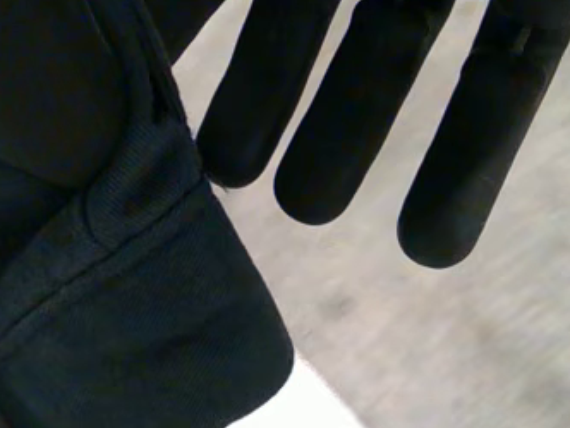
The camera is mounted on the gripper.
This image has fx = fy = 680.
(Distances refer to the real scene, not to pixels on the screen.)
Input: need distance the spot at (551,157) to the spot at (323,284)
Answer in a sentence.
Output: The spot at (323,284) lies at a distance from the spot at (551,157) of about 240 millimeters.
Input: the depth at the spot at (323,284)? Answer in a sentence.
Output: Along the camera's viewing axis, the spot at (323,284) is 688 millimeters out.
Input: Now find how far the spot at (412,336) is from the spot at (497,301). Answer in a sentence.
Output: Measured point to point, the spot at (497,301) and the spot at (412,336) are 85 millimeters apart.
